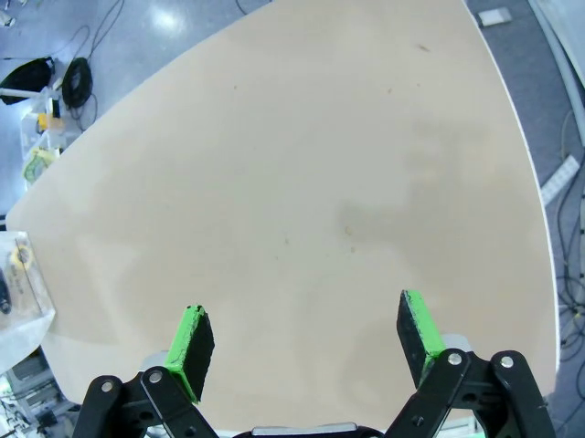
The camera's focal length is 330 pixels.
Q: please estimate depth for the surface at (111, 102)
A: Maybe 166.2 cm.
Q: Are the camera and the surface at (353, 251) separated by more than 70 cm?
A: no
Q: the camera and the surface at (297, 229) less than 20 cm apart?
A: no
Q: Which one's nearer, the surface at (300, 201) or the surface at (150, 321)?
A: That's the surface at (300, 201).
Q: Farther one, the surface at (79, 57) or the surface at (463, 321)?
A: Probably the surface at (79, 57).
Q: How far apart, point to point, are the surface at (300, 201) and the surface at (79, 57)?
A: About 233.0 cm, straight-line.
